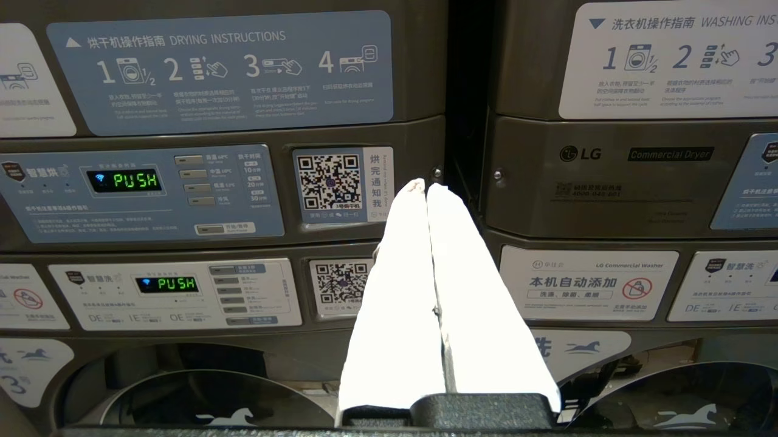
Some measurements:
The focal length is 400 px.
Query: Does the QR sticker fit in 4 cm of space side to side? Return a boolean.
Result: false
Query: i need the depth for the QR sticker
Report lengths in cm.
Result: 41.3 cm
